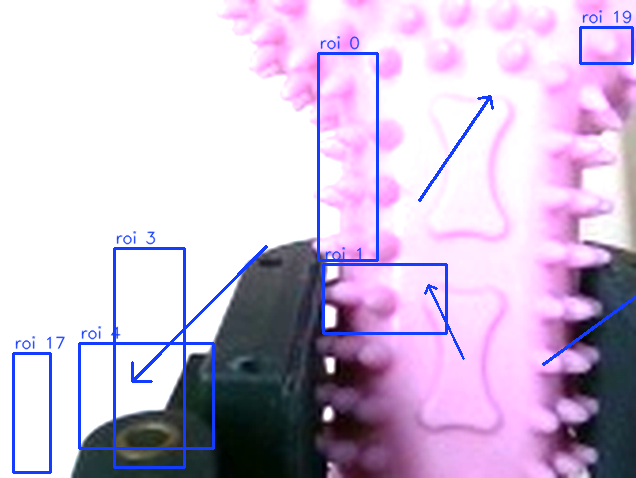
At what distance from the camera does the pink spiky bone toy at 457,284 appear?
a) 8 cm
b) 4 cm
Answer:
a)
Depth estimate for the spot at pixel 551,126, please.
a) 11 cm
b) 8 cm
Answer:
b)
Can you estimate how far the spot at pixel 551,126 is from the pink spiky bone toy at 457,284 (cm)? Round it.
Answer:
2 cm
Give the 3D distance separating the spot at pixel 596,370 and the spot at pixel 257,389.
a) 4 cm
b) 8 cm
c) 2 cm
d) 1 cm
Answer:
a)
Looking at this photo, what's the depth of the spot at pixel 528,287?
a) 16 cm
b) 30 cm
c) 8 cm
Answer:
c)
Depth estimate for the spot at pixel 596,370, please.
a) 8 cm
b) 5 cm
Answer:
a)
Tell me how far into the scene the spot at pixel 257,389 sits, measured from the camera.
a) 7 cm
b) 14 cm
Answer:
a)
